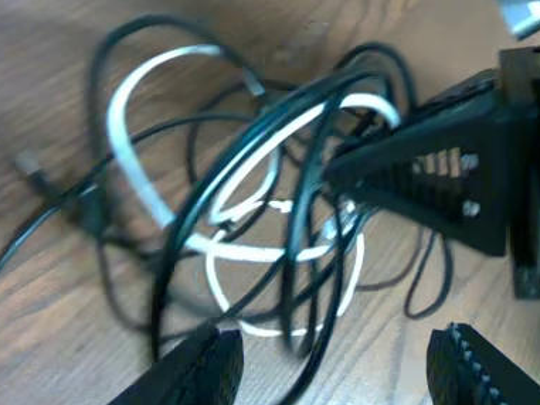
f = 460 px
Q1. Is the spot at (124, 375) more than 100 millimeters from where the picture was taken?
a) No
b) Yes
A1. b)

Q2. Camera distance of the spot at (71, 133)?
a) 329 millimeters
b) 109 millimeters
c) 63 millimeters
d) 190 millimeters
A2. a)

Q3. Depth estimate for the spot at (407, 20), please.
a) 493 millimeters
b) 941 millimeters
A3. a)

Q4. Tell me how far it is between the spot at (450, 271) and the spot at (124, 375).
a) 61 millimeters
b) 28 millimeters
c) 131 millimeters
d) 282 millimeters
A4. d)

